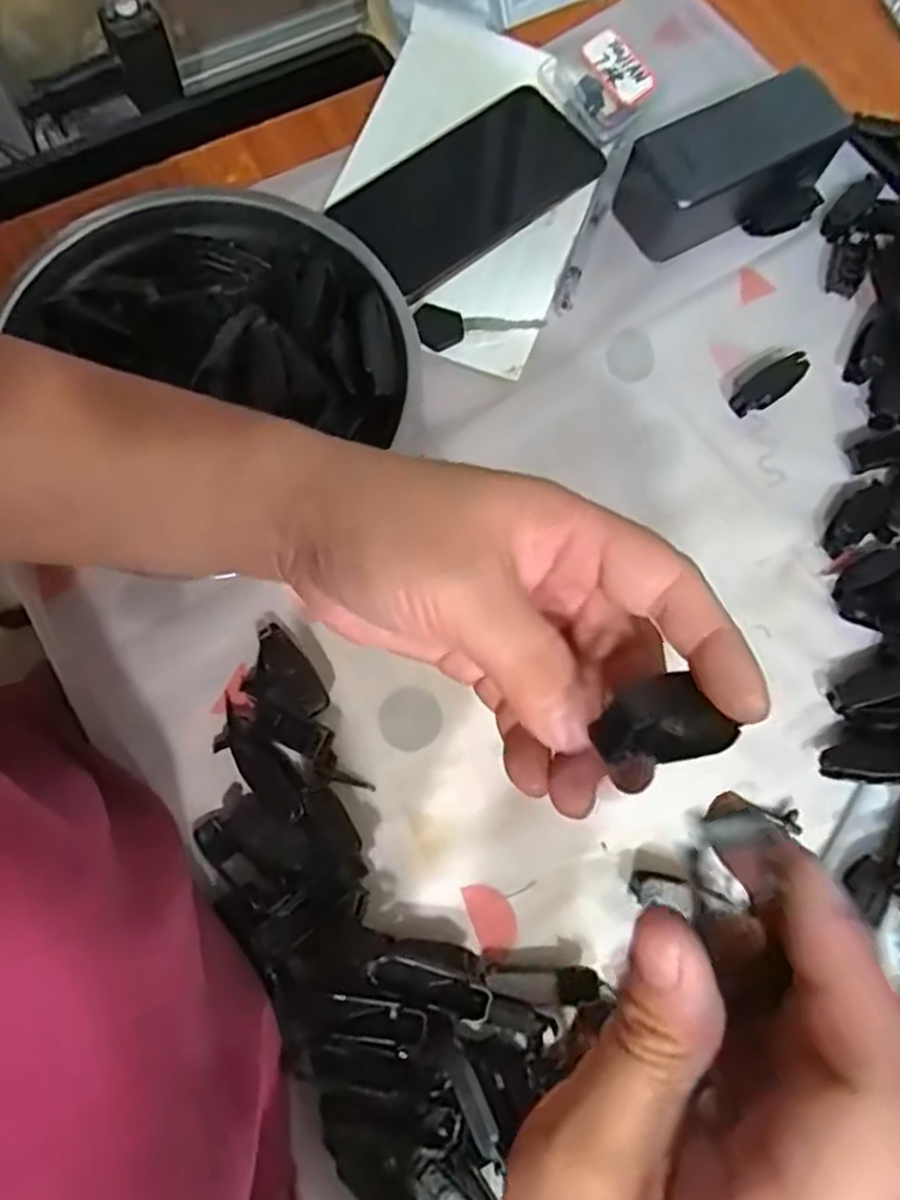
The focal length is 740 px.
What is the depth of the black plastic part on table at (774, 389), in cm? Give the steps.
Edges: (731, 410), (806, 355)
Actual span ~ 5.4 cm
Span in the image = sqrt((806 - 731)**2 + (410 - 355)**2) = 93 px
Distance = focal length * actual span / span in the image = 740 * 5.4 / 93 = 43.0 cm
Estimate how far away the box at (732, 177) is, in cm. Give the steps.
Edges: (620, 225), (852, 121)
Actual span ~ 15.2 cm
Span in the image = sqrt((852 - 620)**2 + (225 - 121)**2) = 254 px
Distance = focal length * actual span / span in the image = 740 * 15.2 / 254 = 44.3 cm
